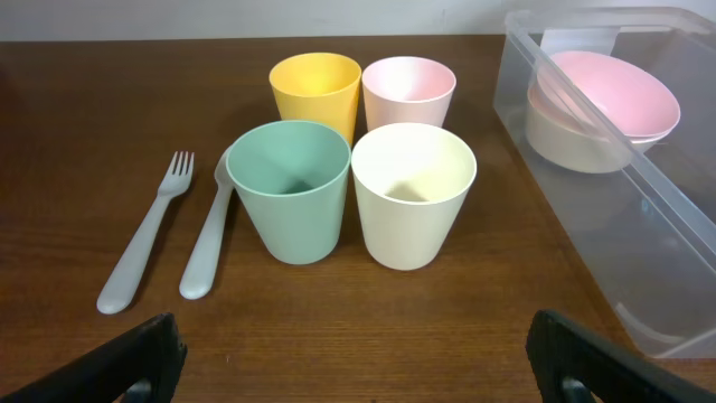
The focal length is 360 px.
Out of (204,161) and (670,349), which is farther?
(204,161)

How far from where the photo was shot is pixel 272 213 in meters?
0.216

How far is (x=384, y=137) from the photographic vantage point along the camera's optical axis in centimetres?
24.6

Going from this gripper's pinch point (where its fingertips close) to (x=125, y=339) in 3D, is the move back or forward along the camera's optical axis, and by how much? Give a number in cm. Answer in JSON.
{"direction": "back", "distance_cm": 1.9}

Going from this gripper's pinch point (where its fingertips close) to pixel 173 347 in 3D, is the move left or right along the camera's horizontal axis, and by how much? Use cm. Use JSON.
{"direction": "left", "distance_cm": 4.6}

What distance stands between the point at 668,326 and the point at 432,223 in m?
0.141

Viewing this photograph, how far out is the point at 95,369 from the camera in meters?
0.065

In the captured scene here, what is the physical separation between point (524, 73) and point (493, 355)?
246 millimetres

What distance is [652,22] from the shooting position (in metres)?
0.358

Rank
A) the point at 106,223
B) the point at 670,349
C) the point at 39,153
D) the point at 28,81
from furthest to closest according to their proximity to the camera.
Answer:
the point at 28,81
the point at 39,153
the point at 106,223
the point at 670,349

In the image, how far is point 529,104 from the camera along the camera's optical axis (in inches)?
12.72

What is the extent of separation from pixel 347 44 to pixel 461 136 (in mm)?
267

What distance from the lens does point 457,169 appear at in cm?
24.1

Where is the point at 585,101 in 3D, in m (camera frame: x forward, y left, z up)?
(0.246, -0.154, 0.069)

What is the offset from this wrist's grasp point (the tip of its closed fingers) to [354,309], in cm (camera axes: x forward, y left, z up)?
(15.2, 0.3, -3.9)

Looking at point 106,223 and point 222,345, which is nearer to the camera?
point 222,345

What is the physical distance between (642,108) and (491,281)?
22.9 centimetres

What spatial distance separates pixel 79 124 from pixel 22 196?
11.4cm

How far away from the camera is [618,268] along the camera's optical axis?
232mm

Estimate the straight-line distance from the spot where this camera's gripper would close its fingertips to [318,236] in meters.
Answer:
0.154

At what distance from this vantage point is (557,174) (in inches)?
11.45

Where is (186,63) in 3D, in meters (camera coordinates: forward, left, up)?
(0.510, 0.246, 0.197)

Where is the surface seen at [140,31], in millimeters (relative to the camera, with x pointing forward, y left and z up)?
(562, 343, 267)

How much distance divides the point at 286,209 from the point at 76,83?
0.452 meters

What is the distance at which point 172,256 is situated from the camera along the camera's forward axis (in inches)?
10.97

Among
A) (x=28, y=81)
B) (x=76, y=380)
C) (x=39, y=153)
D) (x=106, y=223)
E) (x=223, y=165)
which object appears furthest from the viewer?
(x=28, y=81)
